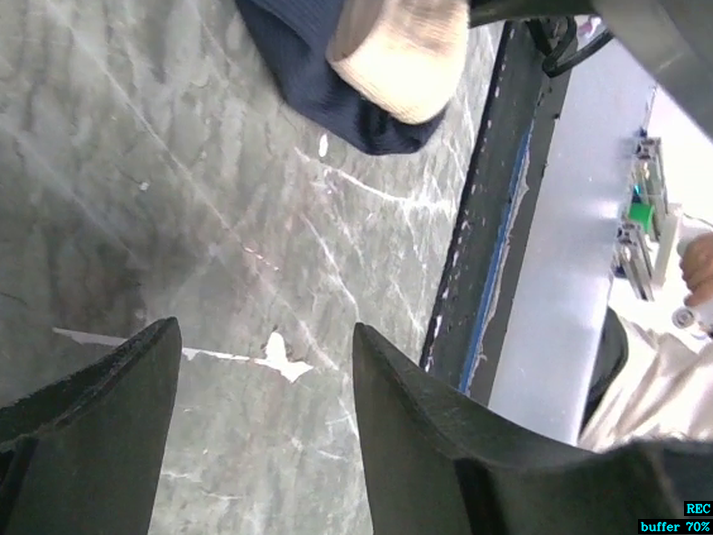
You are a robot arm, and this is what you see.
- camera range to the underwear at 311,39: 160 mm
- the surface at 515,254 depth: 407 mm
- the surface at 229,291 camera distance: 178 mm
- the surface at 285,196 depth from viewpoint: 195 mm
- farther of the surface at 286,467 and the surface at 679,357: the surface at 679,357
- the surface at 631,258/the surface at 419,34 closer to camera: the surface at 419,34
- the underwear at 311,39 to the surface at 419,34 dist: 36 mm
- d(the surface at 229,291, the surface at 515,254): 277 mm
